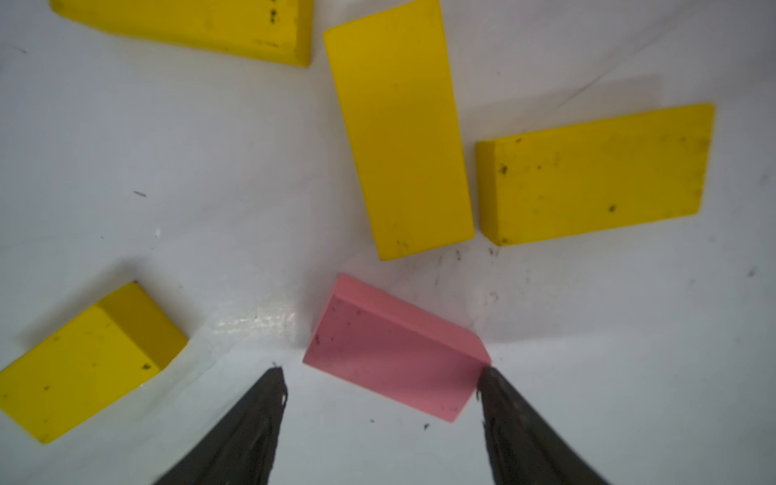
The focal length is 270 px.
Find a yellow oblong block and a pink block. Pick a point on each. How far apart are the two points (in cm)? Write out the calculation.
Yellow oblong block: pixel (607, 174), depth ≈ 7.9 cm
Pink block: pixel (440, 352), depth ≈ 9.2 cm
Offset in the image plane ≈ 7.0 cm
Depth offset = 9.2 - 7.9 = 1.3 cm
Straight-line distance = √(offset in the image plane² + depth offset²) = √(7.0² + 1.3²) = 7.1 cm
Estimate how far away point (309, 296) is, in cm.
10.4
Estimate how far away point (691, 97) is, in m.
0.09
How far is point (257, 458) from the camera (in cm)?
8.1
